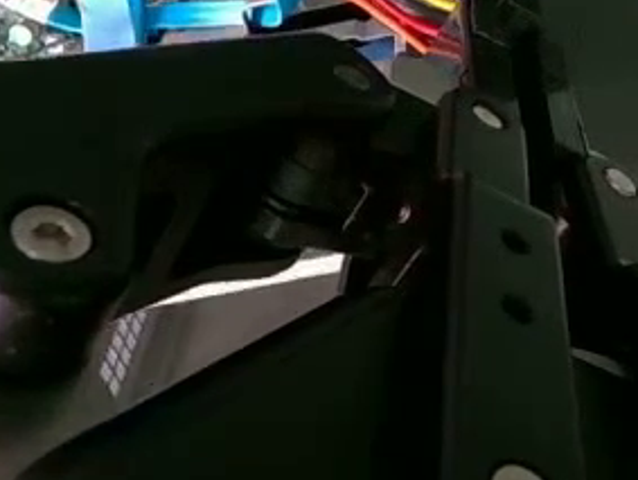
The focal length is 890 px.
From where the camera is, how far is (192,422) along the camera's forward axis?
0.071m

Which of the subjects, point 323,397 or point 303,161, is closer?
point 323,397

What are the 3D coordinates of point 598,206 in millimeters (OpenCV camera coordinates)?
(37, -4, 115)

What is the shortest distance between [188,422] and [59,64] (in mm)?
40

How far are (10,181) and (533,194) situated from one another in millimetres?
76

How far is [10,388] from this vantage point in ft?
0.250

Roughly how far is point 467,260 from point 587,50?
9.6cm

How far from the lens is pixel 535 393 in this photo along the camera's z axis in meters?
0.076

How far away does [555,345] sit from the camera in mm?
82

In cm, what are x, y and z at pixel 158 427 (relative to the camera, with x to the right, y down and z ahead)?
(-1.1, 1.4, 7.0)

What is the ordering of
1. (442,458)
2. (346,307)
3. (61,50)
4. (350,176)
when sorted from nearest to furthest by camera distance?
(442,458)
(346,307)
(350,176)
(61,50)

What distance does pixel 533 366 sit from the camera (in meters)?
0.079

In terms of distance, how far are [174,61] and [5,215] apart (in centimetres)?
3.1

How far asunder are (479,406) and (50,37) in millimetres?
313

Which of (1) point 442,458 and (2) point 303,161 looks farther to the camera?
(2) point 303,161

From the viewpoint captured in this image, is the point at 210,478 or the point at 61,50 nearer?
the point at 210,478

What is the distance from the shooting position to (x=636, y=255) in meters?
0.108

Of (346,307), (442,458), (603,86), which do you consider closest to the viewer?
(442,458)

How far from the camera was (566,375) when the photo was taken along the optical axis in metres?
0.079

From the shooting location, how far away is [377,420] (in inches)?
3.05

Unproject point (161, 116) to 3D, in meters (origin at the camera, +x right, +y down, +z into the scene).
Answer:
(-0.016, -0.013, 0.092)

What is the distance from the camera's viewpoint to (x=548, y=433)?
7.2 cm

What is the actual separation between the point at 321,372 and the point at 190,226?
0.099 feet
